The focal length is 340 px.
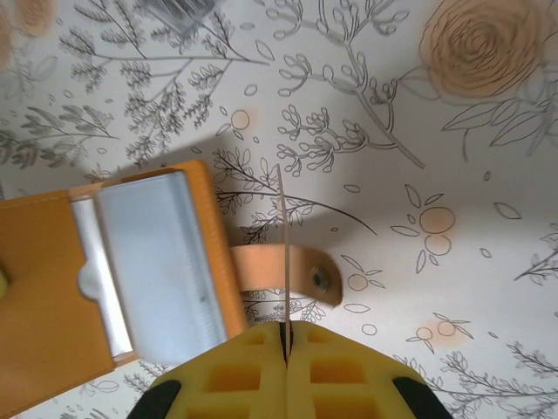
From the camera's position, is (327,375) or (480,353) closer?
(327,375)

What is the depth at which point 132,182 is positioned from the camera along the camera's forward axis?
0.154 meters

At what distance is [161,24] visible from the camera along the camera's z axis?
0.159 metres

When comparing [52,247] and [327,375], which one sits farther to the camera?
[52,247]

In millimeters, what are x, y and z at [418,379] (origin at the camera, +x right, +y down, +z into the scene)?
(25, 31, 62)

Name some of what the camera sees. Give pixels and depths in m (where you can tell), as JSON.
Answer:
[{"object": "card holder", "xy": [44, 279], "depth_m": 0.167}, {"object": "thin card", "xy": [283, 236]}]

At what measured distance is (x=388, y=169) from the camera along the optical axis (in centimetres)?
13.7

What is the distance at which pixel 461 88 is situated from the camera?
4.83 inches

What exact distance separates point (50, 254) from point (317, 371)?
0.524 ft

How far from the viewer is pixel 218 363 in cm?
7.0

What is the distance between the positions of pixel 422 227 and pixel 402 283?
0.026 metres

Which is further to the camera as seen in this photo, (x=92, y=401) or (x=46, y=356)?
(x=92, y=401)

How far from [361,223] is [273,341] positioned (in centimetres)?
7.9

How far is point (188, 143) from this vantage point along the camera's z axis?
16.7 centimetres

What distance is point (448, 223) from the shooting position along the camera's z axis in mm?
133

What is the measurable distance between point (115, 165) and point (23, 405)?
124 mm

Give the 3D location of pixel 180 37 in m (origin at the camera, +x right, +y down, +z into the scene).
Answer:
(-0.047, -0.080, 0.157)

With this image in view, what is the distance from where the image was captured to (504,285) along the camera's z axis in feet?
0.427
